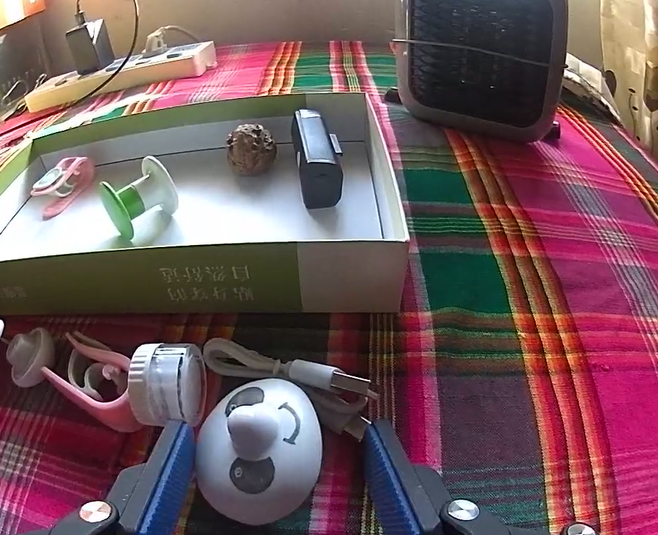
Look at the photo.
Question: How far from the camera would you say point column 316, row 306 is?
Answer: The camera is 15.6 centimetres from point column 316, row 306.

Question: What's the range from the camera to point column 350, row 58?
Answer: Roughly 43.2 centimetres.

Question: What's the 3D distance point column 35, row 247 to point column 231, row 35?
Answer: My estimate is 49.3 centimetres.

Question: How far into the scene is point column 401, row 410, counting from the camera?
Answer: Estimated at 13.1 centimetres.

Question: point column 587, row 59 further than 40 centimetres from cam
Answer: yes

